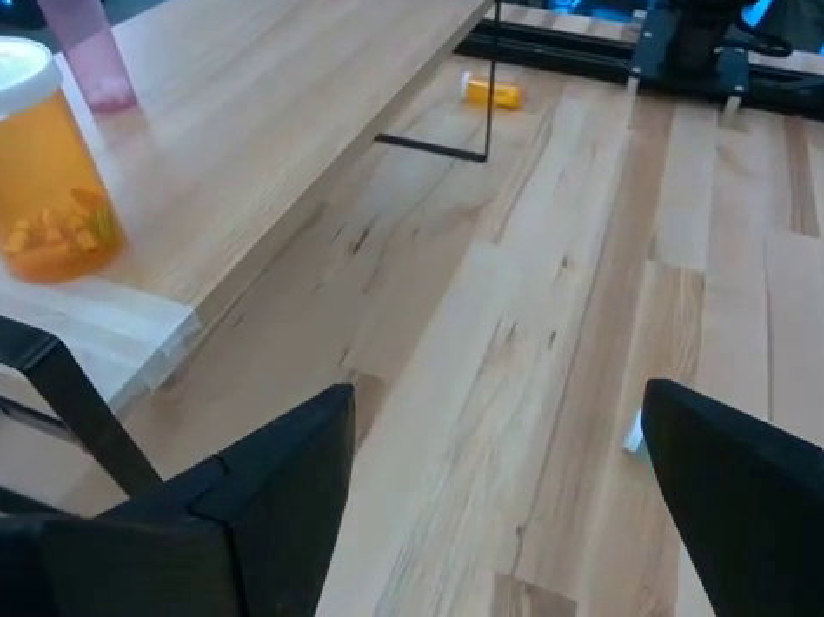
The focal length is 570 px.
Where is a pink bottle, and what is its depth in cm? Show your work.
Location: (91, 51)
Opposite edges: (67, 56), (111, 35)
Span in the image = sqrt((111 - 67)**2 + (56 - 35)**2) = 49 px
Actual span ~ 2.1 cm
Distance = focal length * actual span / span in the image = 570 * 2.1 / 49 = 24.4 cm
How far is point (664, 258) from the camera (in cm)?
43.5
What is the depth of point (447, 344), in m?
0.37
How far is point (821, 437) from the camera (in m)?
0.33
